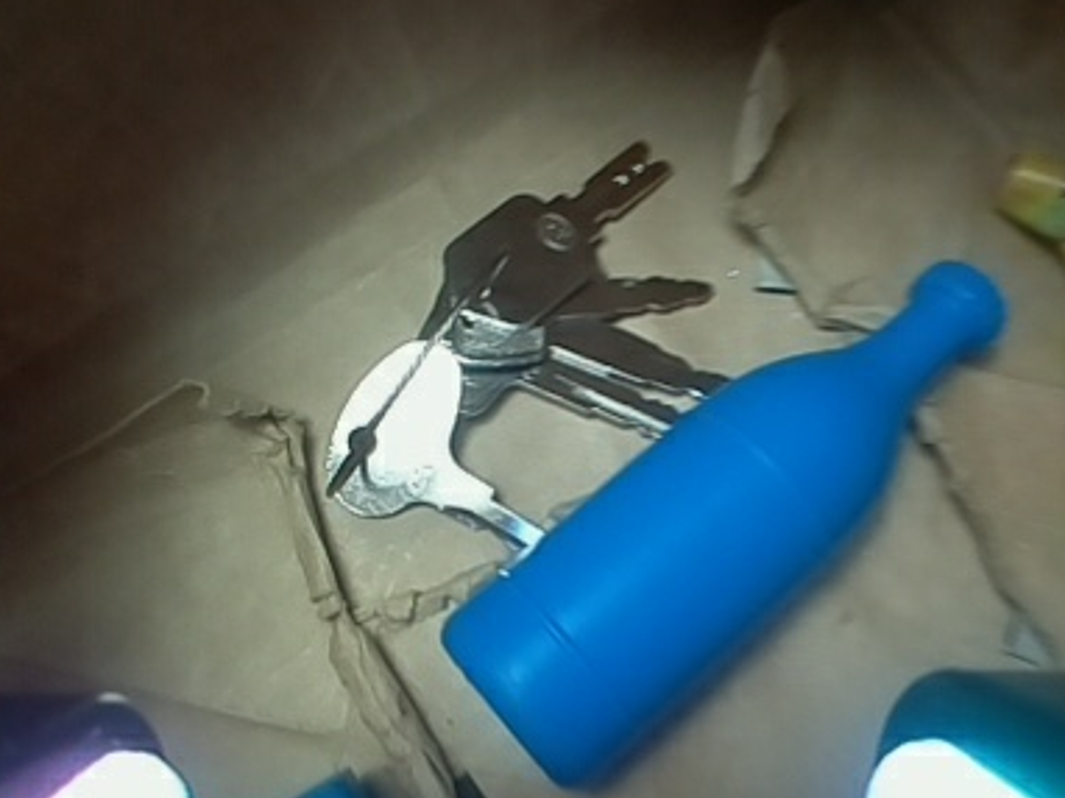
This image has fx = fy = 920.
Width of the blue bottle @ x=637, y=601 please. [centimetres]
around 3.1 cm
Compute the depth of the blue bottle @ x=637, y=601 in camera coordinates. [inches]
around 5.3 in
